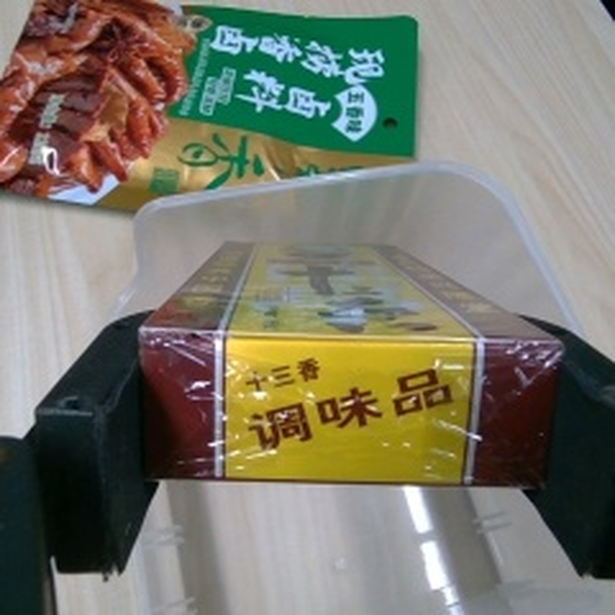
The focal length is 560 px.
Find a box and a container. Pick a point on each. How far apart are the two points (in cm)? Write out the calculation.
Box: pixel (342, 372), depth ≈ 7.8 cm
Container: pixel (252, 547), depth ≈ 21.8 cm
Gap across the image ≈ 8.7 cm
Depth gap = 21.8 − 7.8 = 14.0 cm
Straight-line distance = √(gap across the image² + depth gap²) = √(8.7² + 14.0²) = 16.5 cm
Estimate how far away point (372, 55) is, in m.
0.329
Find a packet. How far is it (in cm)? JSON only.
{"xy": [157, 101], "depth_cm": 29.7}
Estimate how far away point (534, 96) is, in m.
0.346
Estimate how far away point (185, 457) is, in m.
0.081
